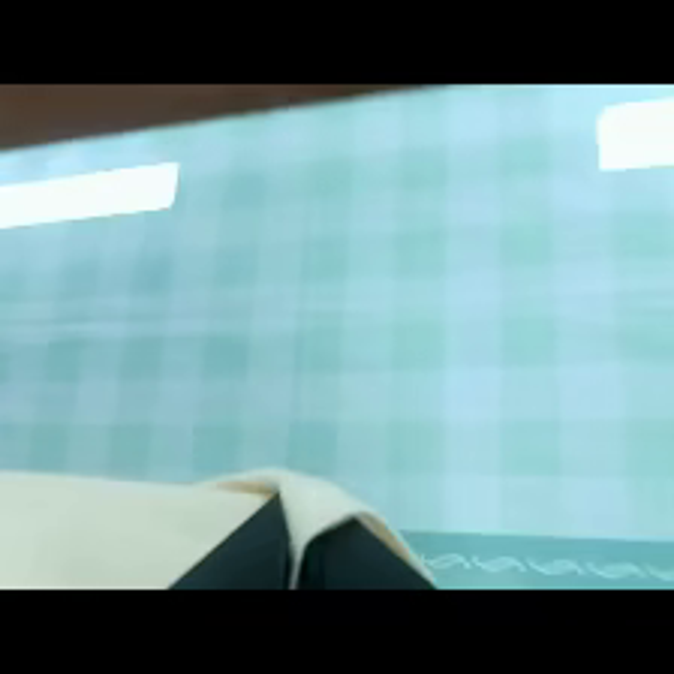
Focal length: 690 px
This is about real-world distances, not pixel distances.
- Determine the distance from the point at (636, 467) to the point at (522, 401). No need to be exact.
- 3 in.
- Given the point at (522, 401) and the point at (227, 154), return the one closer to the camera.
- The point at (522, 401).
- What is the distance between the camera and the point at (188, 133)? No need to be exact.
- 26 in.
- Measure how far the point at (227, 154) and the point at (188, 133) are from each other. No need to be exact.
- 2 in.
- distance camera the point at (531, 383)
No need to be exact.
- 20 in.
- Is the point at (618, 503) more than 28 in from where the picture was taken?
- No.
